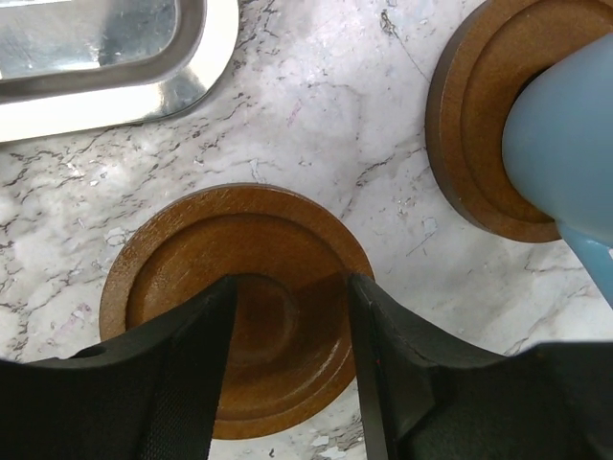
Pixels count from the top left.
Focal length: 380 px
Prompt: Quick check: fingertips to the brown saucer at <290, 253>, along the approach axis, how far? (in mm) Digits only.
Response: 5

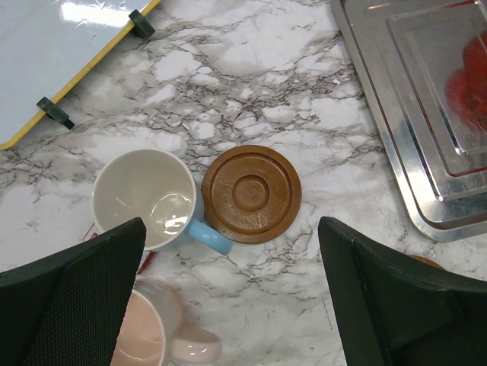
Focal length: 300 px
Prompt: Quick check: fingertips to the brown saucer at <251, 187>, along the approach axis, how far? (in mm) Digits only.
Response: 130

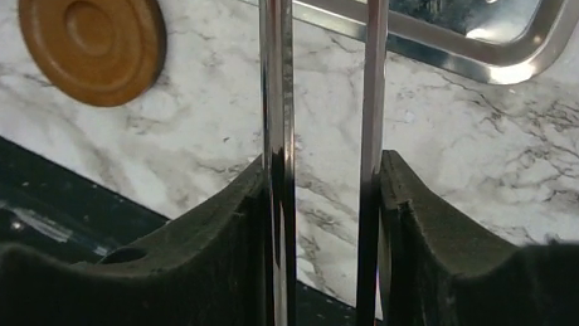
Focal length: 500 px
Prompt: Quick check: fingertips to the brown saucer at <89, 15>, along the approach axis, how far? (in mm) Digits only.
Response: 177

